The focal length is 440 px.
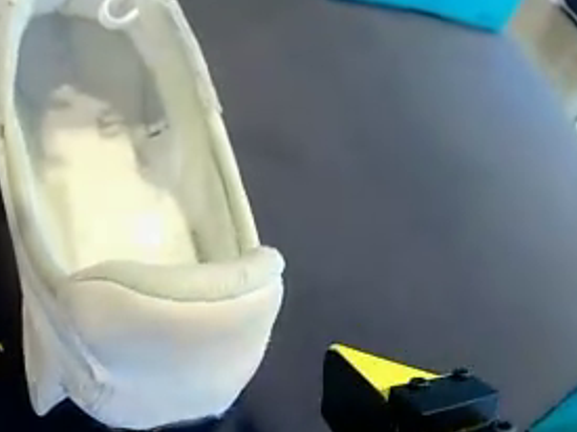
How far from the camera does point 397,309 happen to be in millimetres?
239

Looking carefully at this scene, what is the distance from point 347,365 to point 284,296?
0.377 feet

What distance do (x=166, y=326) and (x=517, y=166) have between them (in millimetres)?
372

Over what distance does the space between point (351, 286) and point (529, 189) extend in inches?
8.86

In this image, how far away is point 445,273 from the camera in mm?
266

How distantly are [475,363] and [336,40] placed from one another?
10.69 inches

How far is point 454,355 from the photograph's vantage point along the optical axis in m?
0.238

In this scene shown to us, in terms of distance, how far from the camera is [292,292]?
22.2cm

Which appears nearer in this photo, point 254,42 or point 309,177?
point 309,177

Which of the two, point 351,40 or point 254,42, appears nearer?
point 254,42

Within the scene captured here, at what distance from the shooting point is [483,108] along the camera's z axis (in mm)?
393

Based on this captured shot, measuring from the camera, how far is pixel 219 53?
300mm

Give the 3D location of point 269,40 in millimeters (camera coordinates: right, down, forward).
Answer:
(-10, -135, 327)

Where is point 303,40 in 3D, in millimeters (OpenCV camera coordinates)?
(17, -141, 343)

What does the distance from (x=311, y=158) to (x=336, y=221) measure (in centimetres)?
4.5

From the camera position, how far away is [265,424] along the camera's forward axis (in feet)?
0.601

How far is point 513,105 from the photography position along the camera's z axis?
1.388 ft

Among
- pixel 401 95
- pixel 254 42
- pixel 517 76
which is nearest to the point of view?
pixel 254 42

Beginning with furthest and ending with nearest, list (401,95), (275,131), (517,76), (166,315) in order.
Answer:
1. (517,76)
2. (401,95)
3. (275,131)
4. (166,315)

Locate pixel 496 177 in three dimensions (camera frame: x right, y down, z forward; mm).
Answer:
(176, -29, 340)

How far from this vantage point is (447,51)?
1.407 feet

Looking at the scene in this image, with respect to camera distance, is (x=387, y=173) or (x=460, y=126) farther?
(x=460, y=126)

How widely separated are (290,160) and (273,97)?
54 millimetres
